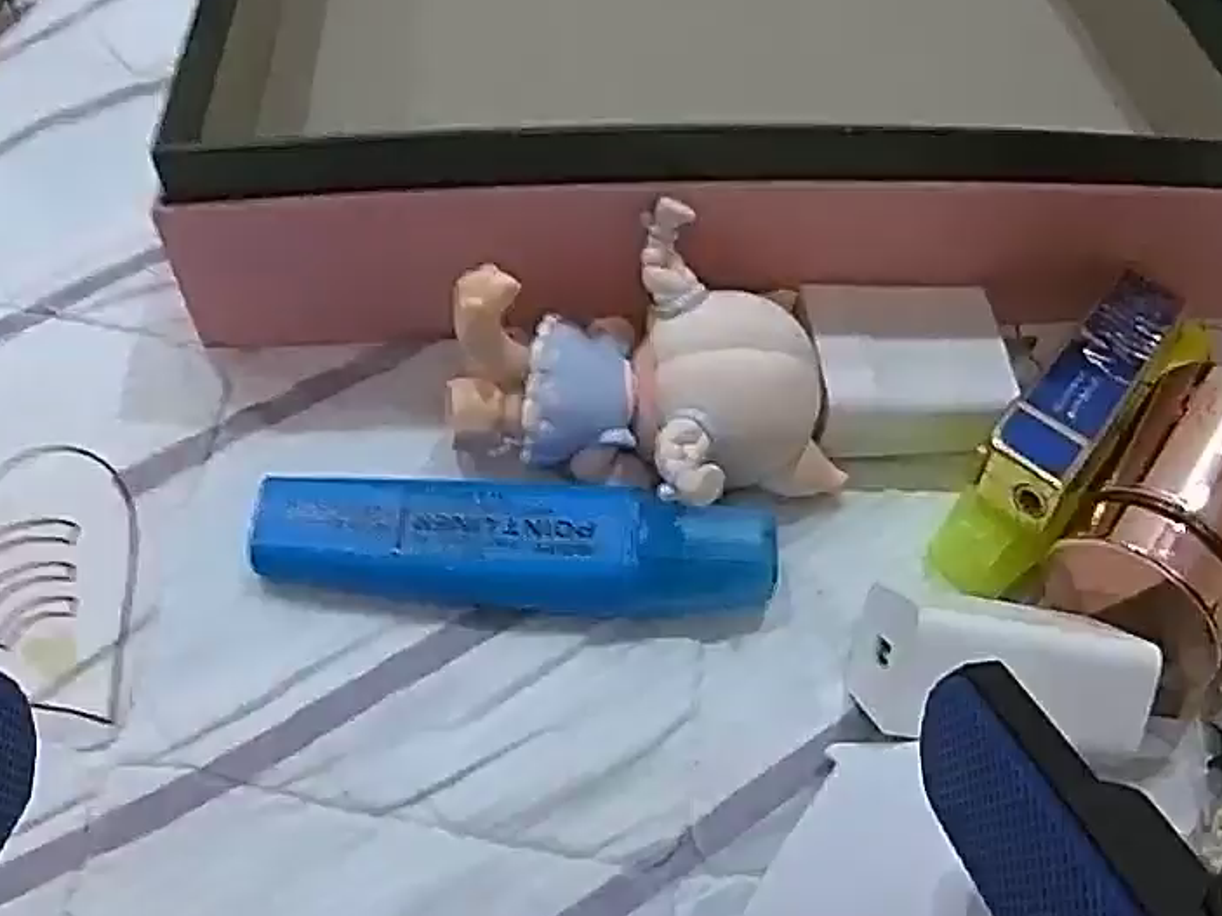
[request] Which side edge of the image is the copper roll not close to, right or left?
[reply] left
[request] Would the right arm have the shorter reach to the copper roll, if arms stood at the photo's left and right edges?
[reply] yes
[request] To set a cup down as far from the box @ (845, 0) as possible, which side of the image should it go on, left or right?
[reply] left
